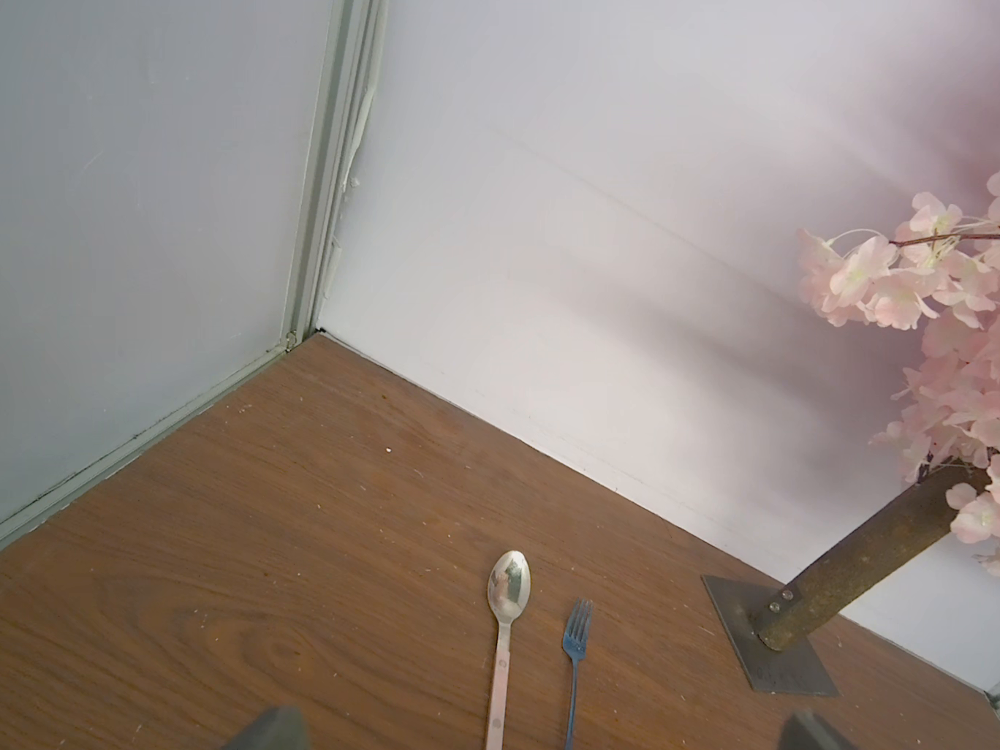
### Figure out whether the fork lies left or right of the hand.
From what I can see, right.

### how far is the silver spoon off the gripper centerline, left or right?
It comes to 0.026 meters left.

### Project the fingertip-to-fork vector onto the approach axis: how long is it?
About 0.304 meters, forward only.

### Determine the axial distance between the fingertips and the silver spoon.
0.304 meters forward.

